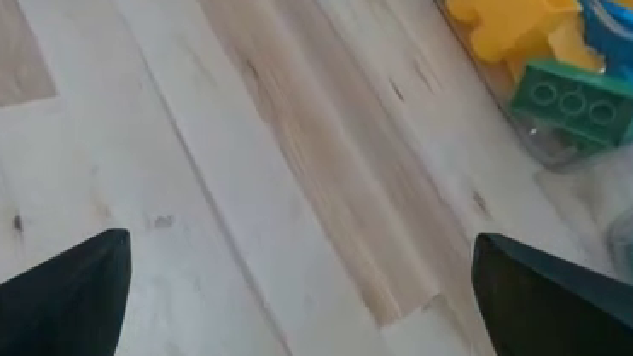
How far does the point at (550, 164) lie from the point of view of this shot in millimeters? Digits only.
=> 360
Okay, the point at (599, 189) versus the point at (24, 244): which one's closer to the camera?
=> point at (24, 244)
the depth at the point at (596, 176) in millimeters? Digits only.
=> 385
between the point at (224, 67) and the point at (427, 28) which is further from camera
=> point at (427, 28)
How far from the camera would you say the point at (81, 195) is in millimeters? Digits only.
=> 208
